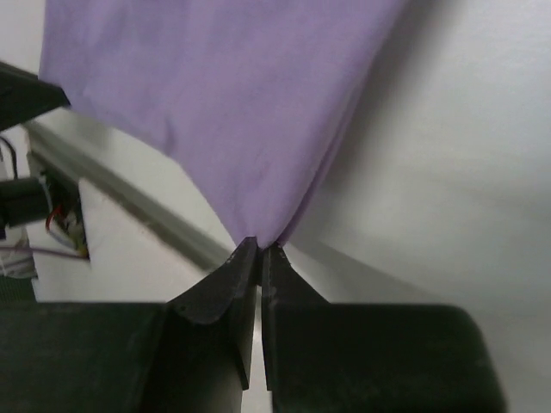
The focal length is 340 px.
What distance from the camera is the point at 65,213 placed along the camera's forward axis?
45.2 centimetres

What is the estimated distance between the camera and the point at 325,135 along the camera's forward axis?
0.446 feet

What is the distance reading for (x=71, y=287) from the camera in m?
0.557

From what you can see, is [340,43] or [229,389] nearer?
[229,389]

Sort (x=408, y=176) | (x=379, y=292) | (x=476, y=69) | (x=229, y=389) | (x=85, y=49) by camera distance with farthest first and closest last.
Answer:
(x=85, y=49) → (x=379, y=292) → (x=408, y=176) → (x=476, y=69) → (x=229, y=389)

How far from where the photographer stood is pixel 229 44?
172mm

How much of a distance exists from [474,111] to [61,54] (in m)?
0.336

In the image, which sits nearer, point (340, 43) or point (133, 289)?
point (340, 43)

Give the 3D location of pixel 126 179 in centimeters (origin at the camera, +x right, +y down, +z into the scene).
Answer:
(-13.8, -3.0, 31.2)

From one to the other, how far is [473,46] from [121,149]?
11.08 inches

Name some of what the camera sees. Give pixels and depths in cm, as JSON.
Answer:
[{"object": "cloth", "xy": [232, 95], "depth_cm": 17.9}]

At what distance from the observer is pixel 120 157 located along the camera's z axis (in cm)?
30.9

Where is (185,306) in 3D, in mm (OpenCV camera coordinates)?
(-20, 22, 76)

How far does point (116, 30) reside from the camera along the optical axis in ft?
0.804

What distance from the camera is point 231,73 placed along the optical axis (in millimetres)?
177

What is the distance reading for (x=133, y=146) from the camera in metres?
0.285

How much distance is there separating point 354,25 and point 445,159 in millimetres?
59

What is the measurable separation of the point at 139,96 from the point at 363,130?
0.180 m
